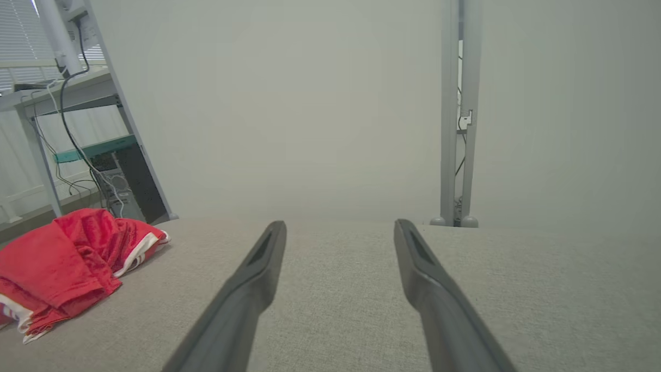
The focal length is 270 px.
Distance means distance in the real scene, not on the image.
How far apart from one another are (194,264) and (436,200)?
557 millimetres

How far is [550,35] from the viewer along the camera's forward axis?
499 mm

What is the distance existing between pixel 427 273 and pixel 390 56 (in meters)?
0.624

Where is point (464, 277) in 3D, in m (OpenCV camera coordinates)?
(0.147, 0.100, 0.283)

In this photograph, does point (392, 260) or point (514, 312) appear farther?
point (392, 260)

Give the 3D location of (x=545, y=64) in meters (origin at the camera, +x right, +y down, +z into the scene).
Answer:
(0.419, -0.237, 0.516)

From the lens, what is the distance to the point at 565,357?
0.601 feet

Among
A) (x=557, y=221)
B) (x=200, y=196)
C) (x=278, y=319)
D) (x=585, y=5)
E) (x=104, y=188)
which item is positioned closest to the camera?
(x=278, y=319)

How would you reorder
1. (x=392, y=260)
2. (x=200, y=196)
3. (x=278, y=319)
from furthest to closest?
(x=200, y=196) → (x=392, y=260) → (x=278, y=319)

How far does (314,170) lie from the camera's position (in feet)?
2.509

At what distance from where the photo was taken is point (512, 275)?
0.277 meters

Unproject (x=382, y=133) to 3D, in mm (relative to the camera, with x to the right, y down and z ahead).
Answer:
(127, -129, 667)

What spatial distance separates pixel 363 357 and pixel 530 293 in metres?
0.178

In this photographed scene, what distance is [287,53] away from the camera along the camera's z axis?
0.681 metres

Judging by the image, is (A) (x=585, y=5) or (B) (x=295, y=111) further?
(B) (x=295, y=111)

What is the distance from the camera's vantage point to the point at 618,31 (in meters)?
0.457

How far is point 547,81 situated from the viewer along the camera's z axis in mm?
523

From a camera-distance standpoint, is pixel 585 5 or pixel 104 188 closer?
pixel 585 5

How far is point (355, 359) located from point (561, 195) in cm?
62.7

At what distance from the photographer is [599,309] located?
219mm

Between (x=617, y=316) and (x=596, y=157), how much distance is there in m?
0.471

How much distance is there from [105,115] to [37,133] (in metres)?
1.133

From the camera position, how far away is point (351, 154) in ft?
2.336
